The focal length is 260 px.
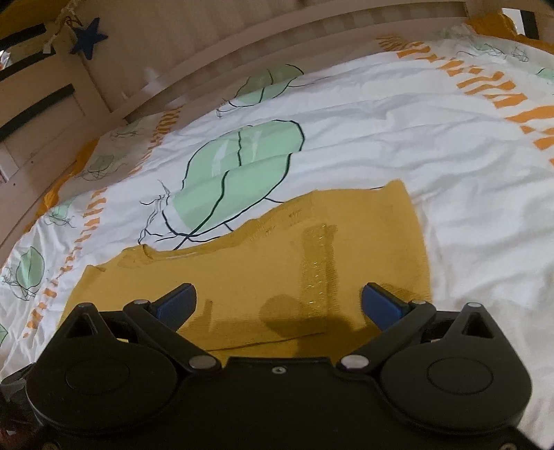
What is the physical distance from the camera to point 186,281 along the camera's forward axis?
219 mm

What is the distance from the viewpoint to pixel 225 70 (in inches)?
36.72

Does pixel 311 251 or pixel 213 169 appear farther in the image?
pixel 213 169

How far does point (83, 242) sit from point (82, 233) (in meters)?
0.067

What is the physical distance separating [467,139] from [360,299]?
0.201 metres

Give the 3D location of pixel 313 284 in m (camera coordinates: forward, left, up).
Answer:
(0.159, -0.021, -0.036)

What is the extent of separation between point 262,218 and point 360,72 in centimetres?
38.5

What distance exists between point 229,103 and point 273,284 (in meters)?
0.677

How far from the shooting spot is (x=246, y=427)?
1.46 inches

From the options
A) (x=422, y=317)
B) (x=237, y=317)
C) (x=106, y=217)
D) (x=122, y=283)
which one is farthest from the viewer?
(x=106, y=217)

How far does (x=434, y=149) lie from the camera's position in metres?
0.211

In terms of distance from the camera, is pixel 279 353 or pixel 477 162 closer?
pixel 279 353

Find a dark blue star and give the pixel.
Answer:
(88, 36)

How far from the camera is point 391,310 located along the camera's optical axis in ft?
0.306

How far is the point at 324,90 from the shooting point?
0.427 metres

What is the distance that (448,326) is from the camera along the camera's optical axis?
7.4cm

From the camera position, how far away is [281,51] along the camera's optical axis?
2.702 feet

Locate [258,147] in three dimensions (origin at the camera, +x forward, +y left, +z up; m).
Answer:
(0.354, 0.031, 0.113)
